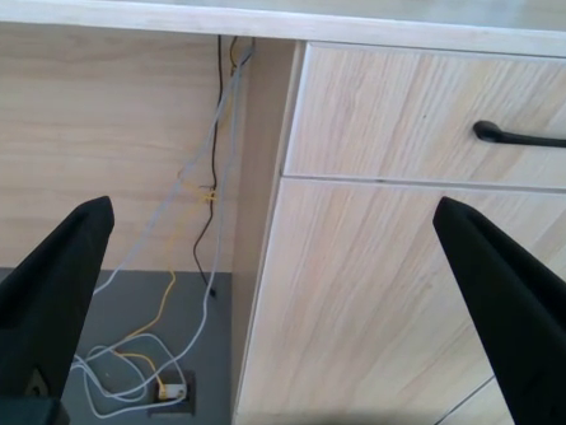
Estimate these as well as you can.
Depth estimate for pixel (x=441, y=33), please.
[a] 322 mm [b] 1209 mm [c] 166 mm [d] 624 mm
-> a
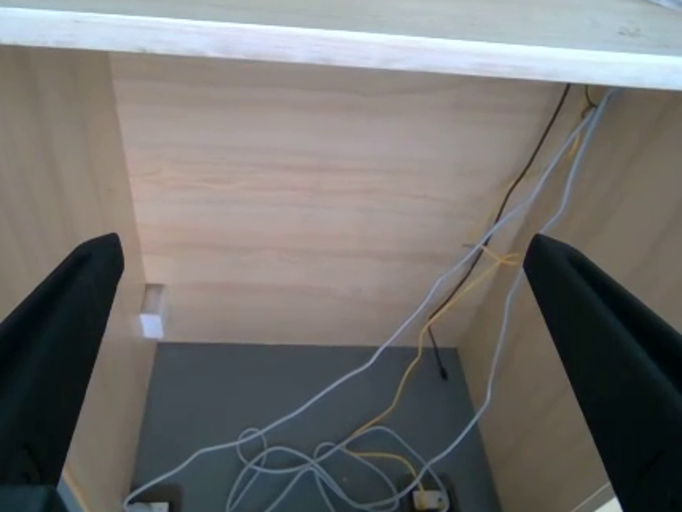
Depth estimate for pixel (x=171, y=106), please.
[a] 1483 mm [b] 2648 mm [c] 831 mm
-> c
